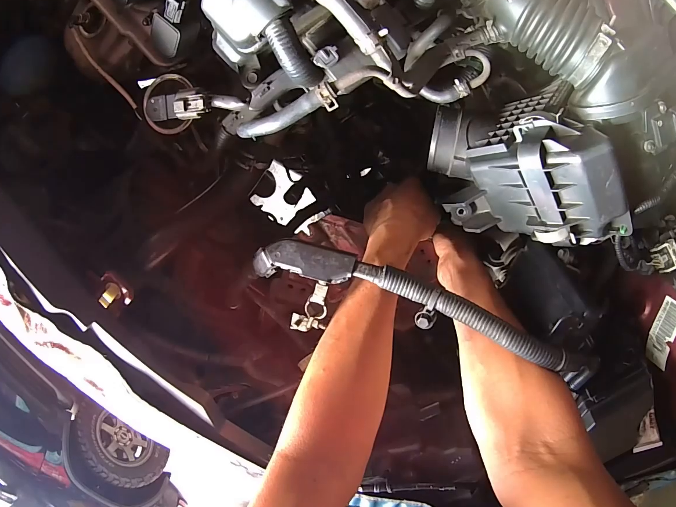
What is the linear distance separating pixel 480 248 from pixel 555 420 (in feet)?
1.042

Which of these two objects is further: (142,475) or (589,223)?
(142,475)

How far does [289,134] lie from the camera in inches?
16.01

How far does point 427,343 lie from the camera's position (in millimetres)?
606

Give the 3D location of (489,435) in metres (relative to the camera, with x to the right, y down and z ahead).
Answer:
(0.127, 0.152, 0.252)

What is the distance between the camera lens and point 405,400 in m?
0.494

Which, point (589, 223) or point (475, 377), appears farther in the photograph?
point (475, 377)

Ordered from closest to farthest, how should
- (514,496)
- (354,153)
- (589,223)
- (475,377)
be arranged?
(514,496), (589,223), (475,377), (354,153)

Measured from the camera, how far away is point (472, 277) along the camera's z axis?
1.268 ft

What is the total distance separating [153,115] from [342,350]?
275mm

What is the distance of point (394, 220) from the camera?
378 millimetres

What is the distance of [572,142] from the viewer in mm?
242

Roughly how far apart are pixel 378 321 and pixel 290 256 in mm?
100

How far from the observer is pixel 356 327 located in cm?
32.0

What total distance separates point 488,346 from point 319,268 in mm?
173

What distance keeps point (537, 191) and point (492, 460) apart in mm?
228

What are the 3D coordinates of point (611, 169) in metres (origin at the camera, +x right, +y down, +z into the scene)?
(0.209, -0.071, 0.211)

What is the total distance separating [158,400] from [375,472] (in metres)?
0.283

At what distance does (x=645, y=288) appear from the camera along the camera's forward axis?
31.3cm

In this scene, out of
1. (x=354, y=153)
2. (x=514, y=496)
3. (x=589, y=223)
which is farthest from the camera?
(x=354, y=153)

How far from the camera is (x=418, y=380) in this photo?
1.863ft

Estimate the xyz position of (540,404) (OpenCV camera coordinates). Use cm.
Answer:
(16.3, 11.9, 23.5)

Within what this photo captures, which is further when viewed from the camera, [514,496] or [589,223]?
[589,223]
